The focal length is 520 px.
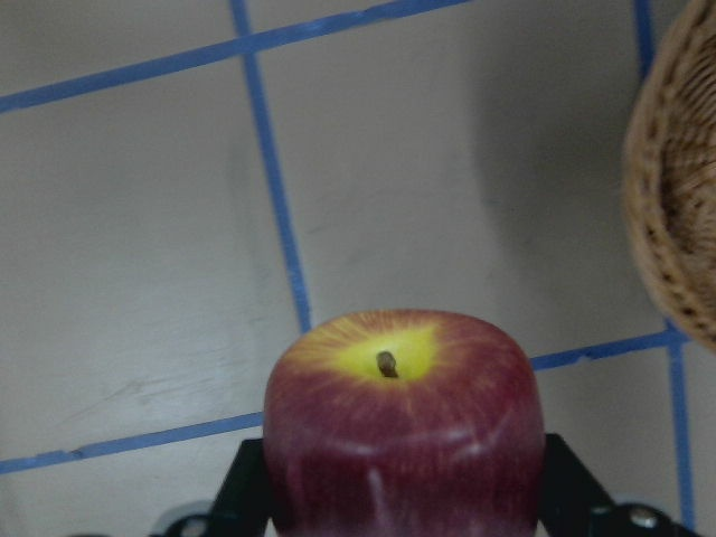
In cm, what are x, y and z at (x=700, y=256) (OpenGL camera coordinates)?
(21.1, 0.7, -32.2)

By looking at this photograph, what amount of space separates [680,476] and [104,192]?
0.44m

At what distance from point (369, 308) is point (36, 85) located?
251 mm

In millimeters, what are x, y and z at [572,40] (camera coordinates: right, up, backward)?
(127, 137, -311)

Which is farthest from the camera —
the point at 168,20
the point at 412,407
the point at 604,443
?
the point at 604,443

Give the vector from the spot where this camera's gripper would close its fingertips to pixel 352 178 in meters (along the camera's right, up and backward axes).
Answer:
(-0.016, 0.115, -0.168)

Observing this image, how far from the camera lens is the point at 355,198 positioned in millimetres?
331

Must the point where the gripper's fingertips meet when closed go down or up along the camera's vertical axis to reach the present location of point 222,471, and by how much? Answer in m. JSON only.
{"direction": "down", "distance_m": 0.086}

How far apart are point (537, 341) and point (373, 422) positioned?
0.26 m

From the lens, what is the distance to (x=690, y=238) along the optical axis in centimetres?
32.1

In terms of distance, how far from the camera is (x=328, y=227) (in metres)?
0.34

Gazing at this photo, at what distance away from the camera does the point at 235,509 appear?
0.376 ft

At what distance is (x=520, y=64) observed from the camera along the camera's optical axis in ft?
1.03

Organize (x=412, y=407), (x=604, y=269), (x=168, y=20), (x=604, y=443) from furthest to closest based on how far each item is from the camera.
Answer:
(x=604, y=443) > (x=604, y=269) > (x=168, y=20) > (x=412, y=407)

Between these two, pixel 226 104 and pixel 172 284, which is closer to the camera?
pixel 226 104

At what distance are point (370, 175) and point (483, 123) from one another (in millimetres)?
76

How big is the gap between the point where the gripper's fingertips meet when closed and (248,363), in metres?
0.21

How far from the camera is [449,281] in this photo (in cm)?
34.0

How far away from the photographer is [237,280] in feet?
1.12

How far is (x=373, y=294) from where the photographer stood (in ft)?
1.12

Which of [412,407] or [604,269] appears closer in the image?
[412,407]

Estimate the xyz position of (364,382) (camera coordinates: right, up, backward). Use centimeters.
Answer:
(0.1, -2.7, -12.6)

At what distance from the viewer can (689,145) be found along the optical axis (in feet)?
1.03

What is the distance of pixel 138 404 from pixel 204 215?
0.463ft

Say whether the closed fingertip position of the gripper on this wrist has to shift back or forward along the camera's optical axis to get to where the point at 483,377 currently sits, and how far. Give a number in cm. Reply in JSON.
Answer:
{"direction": "back", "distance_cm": 3.5}
